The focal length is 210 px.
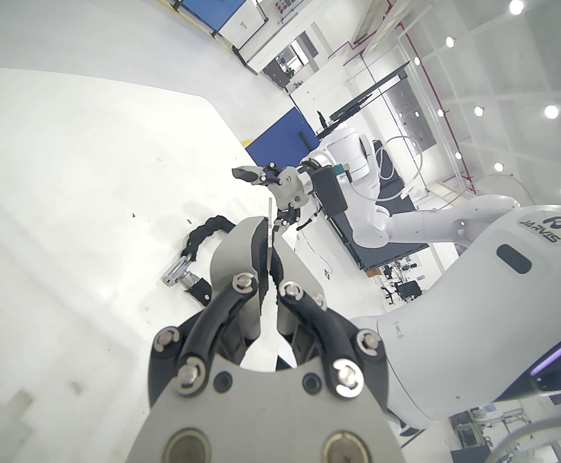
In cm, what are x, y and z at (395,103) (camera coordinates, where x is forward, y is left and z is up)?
(514.7, -324.3, 335.4)

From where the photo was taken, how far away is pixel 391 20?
12.899 feet

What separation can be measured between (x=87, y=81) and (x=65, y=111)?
0.339 ft

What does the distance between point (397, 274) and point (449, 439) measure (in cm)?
327.3

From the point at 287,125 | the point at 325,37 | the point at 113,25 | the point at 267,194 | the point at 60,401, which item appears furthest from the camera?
the point at 325,37

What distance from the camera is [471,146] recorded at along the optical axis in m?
4.722

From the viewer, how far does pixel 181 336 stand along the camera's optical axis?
75 mm

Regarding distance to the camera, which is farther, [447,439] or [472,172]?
[472,172]

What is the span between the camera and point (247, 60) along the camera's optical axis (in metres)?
4.563

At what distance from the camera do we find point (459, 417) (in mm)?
3195

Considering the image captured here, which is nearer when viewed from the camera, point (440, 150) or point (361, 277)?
point (361, 277)

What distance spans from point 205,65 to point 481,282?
3.828 m

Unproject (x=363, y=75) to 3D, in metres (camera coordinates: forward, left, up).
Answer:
(5.300, -2.526, 4.201)

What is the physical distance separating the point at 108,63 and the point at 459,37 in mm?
5685

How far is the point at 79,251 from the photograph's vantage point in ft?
0.706

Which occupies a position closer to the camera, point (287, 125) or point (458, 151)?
point (287, 125)

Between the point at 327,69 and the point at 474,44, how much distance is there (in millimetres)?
3217

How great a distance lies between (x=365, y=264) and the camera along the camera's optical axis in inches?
180.63

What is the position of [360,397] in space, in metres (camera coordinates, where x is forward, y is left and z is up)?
(0.055, -0.025, -0.045)

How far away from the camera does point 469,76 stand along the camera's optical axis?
12.253 ft

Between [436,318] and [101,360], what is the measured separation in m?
0.498

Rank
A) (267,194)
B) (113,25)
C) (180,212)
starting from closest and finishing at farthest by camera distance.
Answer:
(180,212), (267,194), (113,25)

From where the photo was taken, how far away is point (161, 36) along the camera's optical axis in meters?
2.209
